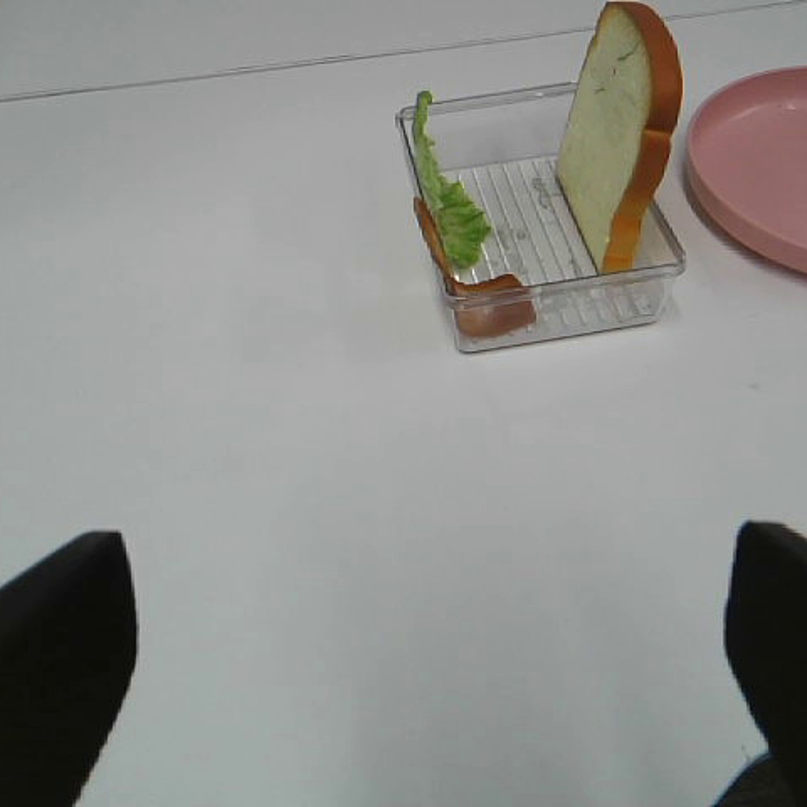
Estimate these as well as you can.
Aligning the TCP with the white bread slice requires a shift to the right.
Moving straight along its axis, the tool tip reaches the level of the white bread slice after 375mm.
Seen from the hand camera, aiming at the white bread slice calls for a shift up.
